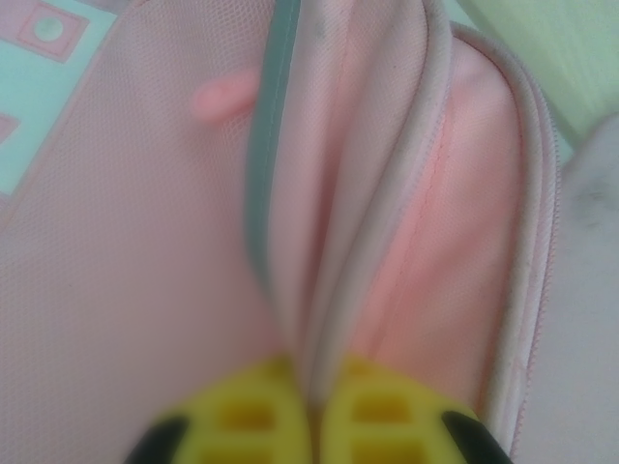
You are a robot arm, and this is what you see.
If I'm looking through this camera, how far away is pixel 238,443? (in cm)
5.9 cm
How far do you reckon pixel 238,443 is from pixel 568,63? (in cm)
59.5 cm
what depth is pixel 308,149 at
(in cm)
9.5 cm
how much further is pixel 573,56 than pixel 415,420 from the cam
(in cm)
41.1 cm
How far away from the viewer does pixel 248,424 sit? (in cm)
7.0 cm
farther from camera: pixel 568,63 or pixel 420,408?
pixel 568,63
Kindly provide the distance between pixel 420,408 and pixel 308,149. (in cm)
6.2 cm
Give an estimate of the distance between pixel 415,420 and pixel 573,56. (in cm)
57.5 cm
